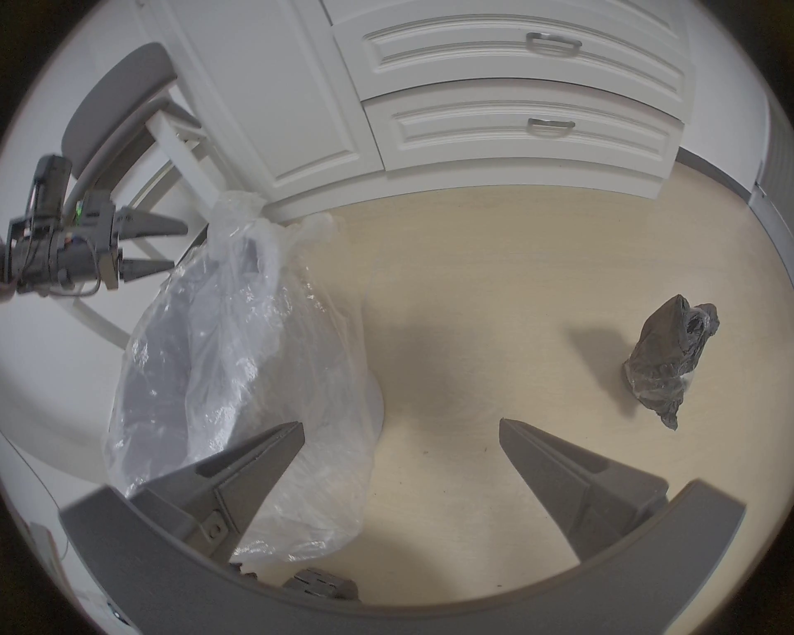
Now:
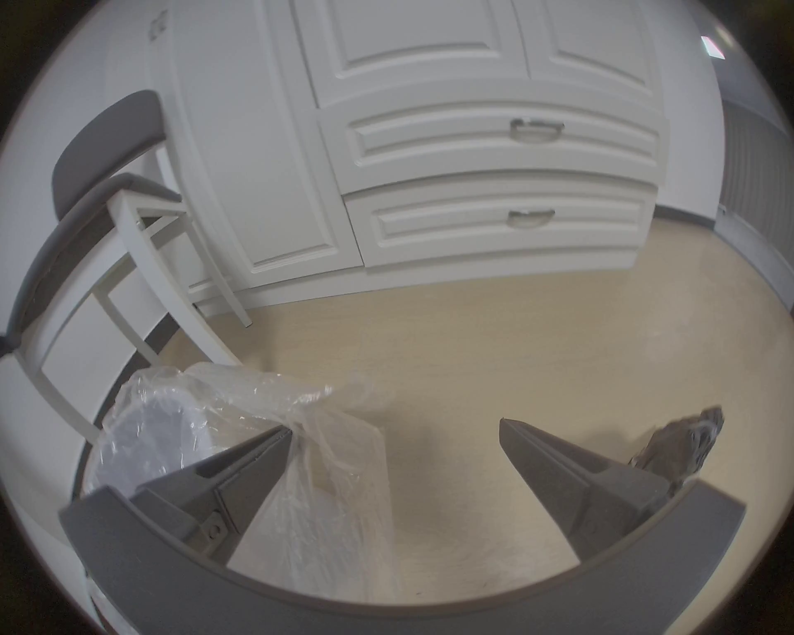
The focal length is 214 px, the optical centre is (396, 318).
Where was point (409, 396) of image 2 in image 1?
[426, 278]
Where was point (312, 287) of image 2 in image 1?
[333, 195]
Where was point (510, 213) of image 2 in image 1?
[530, 121]
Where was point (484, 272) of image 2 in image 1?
[503, 178]
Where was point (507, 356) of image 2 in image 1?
[519, 250]
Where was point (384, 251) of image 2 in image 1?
[404, 155]
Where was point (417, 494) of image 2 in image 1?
[430, 358]
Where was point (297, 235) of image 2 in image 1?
[317, 144]
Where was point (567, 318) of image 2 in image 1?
[581, 226]
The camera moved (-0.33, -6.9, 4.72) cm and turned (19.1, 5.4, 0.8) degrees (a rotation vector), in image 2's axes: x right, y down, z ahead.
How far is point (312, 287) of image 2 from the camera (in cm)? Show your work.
Match in image 1: (333, 195)
Lens distortion: too large to triangulate
Depth by eye: about 59.5 cm
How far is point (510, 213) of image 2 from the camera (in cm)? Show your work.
Match in image 1: (530, 121)
Lens distortion: too large to triangulate
Depth by eye: about 40.0 cm
